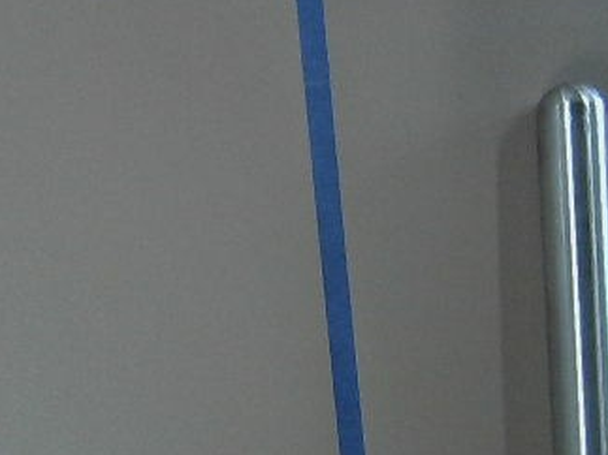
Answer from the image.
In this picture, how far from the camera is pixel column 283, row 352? 13.4 in.
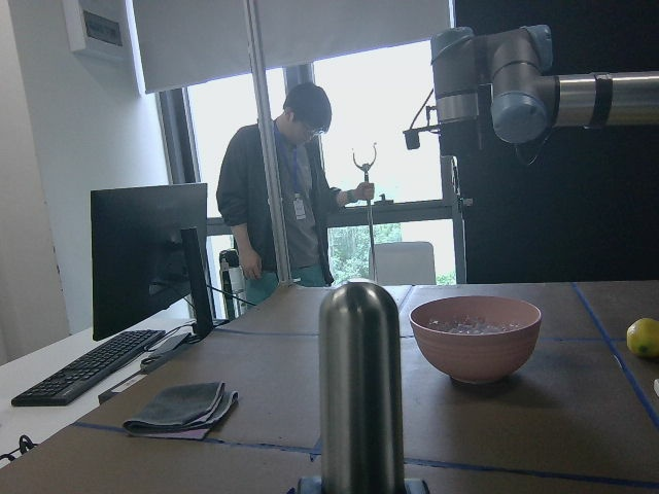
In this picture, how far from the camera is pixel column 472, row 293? 46.9 in.
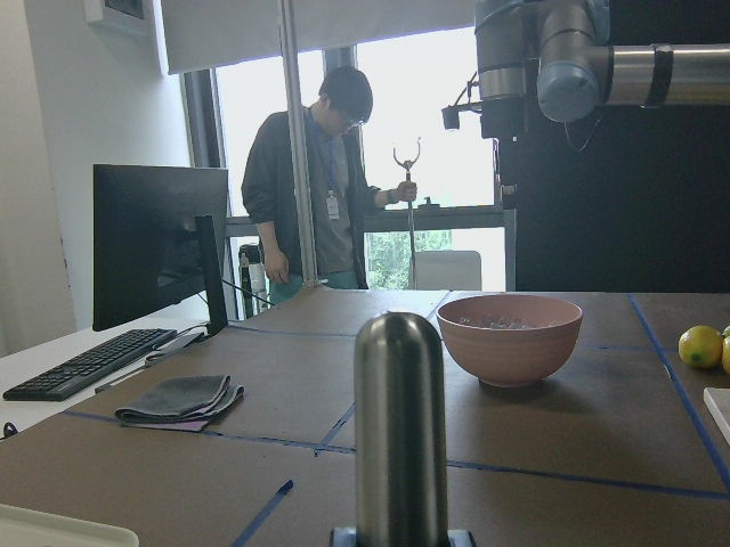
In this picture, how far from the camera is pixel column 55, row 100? 85.4 in.
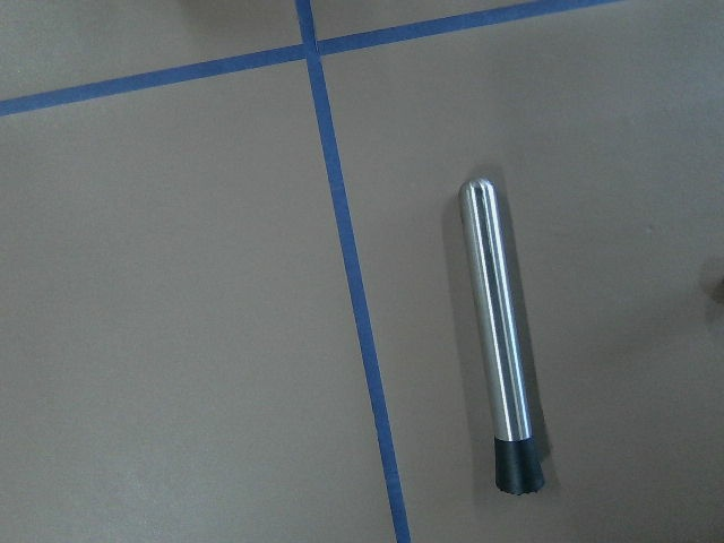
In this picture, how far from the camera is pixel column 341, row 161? 14.0 in.
